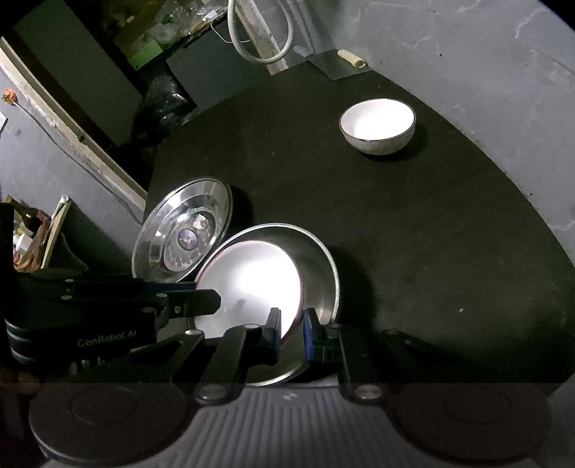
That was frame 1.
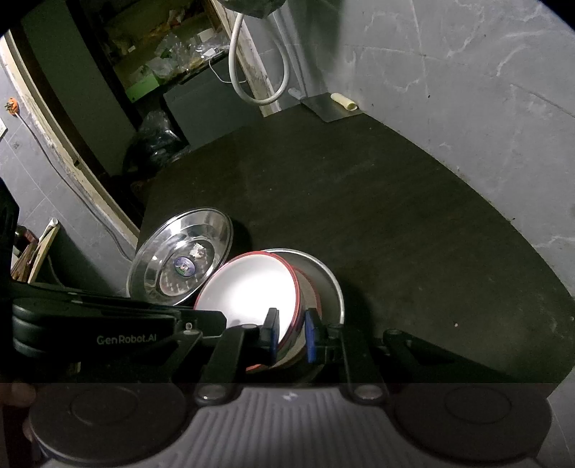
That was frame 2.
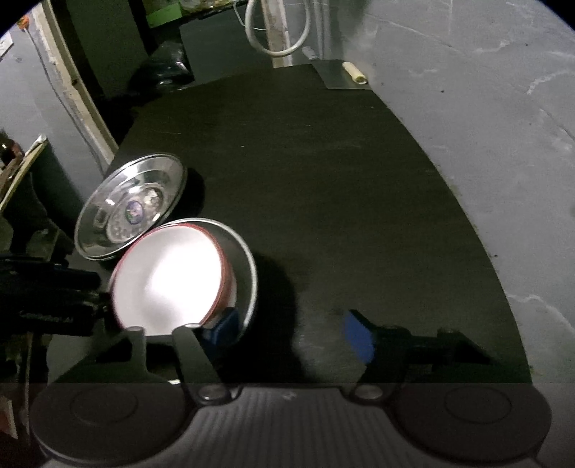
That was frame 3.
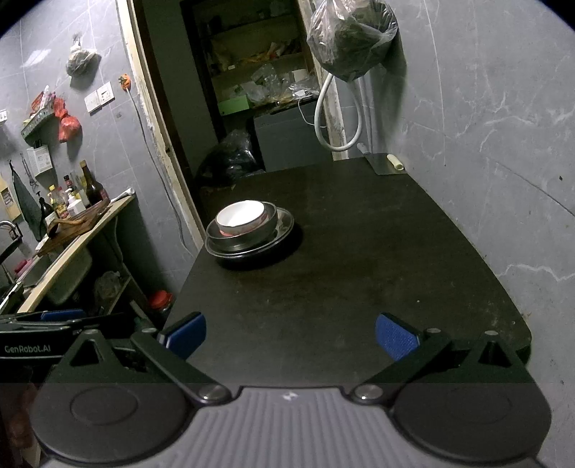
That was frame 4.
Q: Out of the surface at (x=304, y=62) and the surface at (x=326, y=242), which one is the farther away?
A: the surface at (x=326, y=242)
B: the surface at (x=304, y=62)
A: B
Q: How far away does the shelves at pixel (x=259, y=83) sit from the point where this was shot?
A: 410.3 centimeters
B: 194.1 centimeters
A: B
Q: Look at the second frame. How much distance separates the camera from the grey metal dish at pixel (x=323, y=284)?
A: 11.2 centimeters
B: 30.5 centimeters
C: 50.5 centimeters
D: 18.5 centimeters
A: D
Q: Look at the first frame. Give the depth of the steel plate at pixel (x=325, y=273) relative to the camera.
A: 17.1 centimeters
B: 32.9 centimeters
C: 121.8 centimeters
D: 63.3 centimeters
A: A
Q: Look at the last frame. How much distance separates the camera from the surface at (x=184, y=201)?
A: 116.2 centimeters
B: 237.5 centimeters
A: A
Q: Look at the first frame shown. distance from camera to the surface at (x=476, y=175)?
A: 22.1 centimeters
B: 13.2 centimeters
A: A
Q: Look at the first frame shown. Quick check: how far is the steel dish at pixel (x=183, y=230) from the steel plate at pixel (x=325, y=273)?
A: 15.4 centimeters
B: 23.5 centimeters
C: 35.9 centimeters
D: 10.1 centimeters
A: B
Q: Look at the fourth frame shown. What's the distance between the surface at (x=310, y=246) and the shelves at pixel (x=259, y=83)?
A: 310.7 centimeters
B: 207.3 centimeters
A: B
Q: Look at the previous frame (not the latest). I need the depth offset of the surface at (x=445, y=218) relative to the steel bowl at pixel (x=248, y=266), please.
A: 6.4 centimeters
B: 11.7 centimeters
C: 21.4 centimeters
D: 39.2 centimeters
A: A
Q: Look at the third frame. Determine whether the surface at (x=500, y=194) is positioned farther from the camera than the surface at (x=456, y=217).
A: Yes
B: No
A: B
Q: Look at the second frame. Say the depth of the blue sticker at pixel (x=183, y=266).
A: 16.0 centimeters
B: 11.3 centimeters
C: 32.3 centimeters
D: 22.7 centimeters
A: C
